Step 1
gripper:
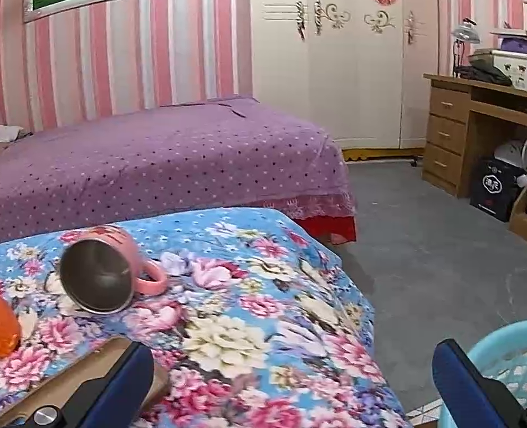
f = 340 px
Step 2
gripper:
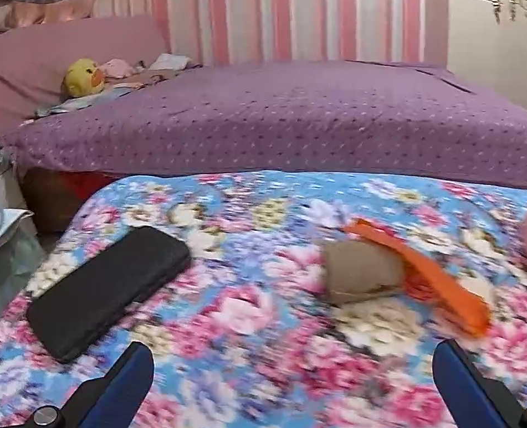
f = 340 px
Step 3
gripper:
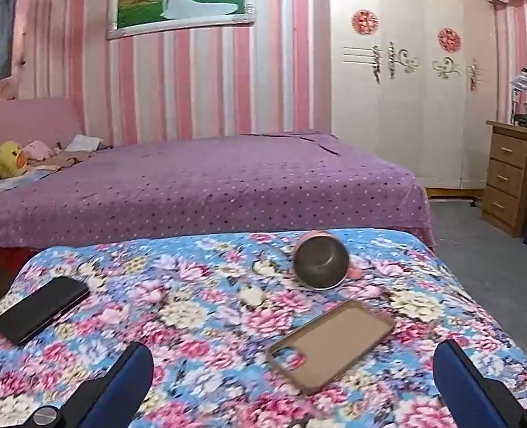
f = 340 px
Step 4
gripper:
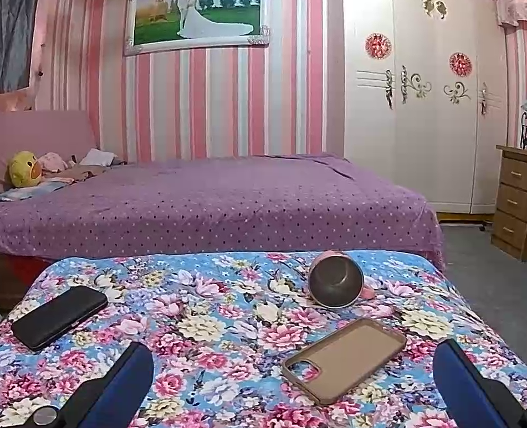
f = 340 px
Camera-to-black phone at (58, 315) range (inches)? 16.3 in.
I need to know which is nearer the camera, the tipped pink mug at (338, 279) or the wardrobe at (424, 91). The tipped pink mug.
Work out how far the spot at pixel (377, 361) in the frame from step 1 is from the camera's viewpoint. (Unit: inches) 31.8 in.
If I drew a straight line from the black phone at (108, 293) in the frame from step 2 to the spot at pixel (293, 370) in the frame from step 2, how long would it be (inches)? 6.2 in.
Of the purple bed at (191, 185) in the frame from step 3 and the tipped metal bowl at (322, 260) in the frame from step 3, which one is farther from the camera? The purple bed.
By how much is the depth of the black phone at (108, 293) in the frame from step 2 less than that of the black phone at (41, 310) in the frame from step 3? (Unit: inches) 5.6 in.
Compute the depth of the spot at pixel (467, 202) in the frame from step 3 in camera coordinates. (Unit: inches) 102.2 in.
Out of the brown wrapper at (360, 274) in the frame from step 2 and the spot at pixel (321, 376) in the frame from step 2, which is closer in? The spot at pixel (321, 376) in the frame from step 2.
